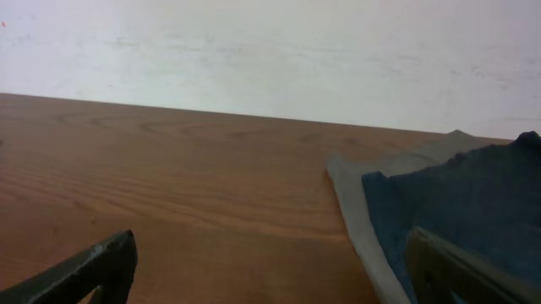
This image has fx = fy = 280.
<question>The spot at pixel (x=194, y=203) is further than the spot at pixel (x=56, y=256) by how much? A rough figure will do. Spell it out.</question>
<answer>eight centimetres</answer>
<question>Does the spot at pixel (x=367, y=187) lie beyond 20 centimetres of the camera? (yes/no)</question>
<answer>yes</answer>
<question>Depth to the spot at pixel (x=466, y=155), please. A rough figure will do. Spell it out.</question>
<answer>thirty-nine centimetres</answer>
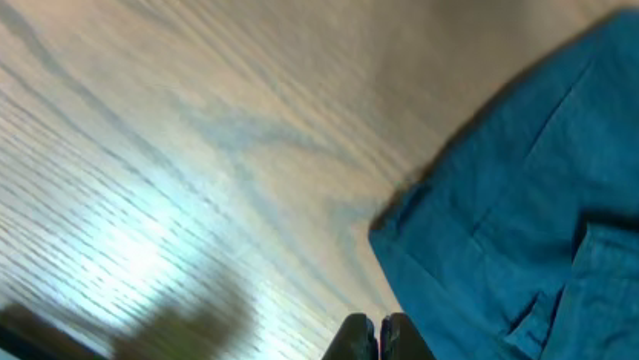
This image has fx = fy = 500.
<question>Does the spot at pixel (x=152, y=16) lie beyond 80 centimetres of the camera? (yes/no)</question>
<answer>no</answer>
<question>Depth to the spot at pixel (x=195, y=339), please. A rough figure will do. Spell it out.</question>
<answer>thirty-three centimetres</answer>
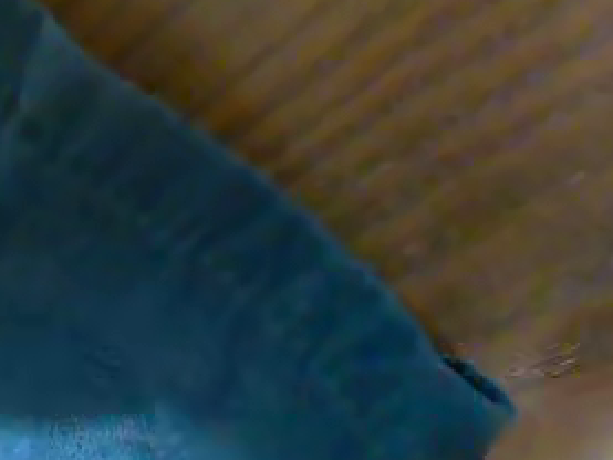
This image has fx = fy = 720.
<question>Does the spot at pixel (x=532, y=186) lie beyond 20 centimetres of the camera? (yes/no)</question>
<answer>no</answer>
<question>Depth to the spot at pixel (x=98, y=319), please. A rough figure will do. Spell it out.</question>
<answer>nine centimetres</answer>
